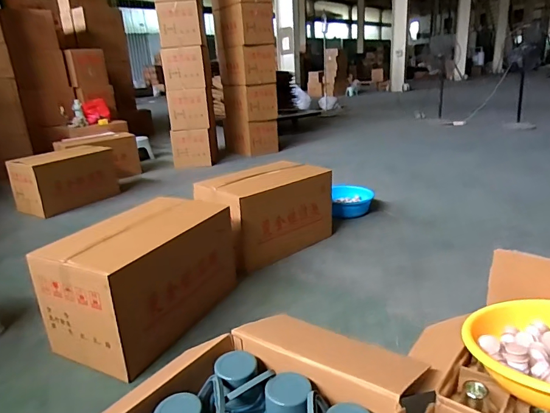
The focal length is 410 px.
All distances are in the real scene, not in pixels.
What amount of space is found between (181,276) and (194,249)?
122 mm

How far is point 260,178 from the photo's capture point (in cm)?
212.6

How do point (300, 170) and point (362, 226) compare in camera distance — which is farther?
point (362, 226)

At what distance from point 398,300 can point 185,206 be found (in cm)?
96.9

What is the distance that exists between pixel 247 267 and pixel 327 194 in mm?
644

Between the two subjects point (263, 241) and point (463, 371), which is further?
point (263, 241)

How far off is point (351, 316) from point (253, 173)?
96.4cm

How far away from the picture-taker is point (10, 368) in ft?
4.543

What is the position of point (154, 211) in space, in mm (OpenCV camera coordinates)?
(-470, 20, 1587)

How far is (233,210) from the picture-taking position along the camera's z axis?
5.977 feet

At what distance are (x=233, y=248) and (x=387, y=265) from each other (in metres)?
0.734

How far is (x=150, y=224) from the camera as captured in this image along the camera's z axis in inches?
61.57

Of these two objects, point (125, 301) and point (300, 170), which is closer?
point (125, 301)

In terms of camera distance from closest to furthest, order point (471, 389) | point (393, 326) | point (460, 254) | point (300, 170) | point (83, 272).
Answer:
point (471, 389)
point (83, 272)
point (393, 326)
point (460, 254)
point (300, 170)

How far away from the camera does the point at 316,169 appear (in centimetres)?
219.1

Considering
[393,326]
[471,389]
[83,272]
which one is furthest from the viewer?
[393,326]

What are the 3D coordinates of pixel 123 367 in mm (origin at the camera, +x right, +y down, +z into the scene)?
(-496, 524, 1325)

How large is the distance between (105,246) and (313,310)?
2.763 feet

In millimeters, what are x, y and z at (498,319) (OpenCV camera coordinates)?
(491, 248, 890)

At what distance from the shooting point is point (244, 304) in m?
1.726

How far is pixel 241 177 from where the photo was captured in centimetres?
216.4

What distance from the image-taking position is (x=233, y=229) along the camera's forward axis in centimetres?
182.1

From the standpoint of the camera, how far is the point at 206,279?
167.3cm
